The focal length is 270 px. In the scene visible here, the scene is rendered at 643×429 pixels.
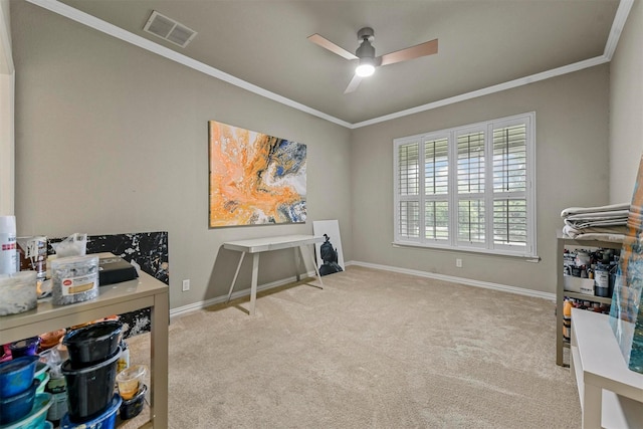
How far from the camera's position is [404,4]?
209cm

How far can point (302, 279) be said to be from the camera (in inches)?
161

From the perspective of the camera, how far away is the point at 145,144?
8.36ft

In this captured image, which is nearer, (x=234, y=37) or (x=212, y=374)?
(x=212, y=374)

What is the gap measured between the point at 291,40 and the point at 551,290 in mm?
3956

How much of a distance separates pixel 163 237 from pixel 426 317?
2.68 metres

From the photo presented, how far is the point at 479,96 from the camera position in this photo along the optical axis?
3670mm

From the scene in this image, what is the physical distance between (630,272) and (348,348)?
1.69 m

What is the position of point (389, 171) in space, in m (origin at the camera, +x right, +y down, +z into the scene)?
(1.16, -0.74, 4.64)

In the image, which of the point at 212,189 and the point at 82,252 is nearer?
the point at 82,252

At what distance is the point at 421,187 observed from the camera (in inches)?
167

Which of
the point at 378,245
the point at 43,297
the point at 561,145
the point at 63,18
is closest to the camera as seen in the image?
the point at 43,297

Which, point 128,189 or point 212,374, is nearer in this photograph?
point 212,374

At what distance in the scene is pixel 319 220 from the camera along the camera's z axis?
175 inches

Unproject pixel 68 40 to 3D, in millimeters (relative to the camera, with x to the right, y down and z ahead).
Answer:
(-1998, -1375, 2143)

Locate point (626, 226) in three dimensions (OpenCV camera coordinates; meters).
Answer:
(1.85, 0.07, 1.64)

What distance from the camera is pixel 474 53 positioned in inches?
109

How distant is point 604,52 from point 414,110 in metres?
2.06

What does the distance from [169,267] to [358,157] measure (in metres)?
3.58

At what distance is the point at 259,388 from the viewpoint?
166 centimetres

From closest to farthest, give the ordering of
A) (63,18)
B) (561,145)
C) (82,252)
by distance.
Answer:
(82,252)
(63,18)
(561,145)

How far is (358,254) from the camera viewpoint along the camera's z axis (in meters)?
5.07

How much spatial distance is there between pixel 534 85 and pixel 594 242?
7.96 feet
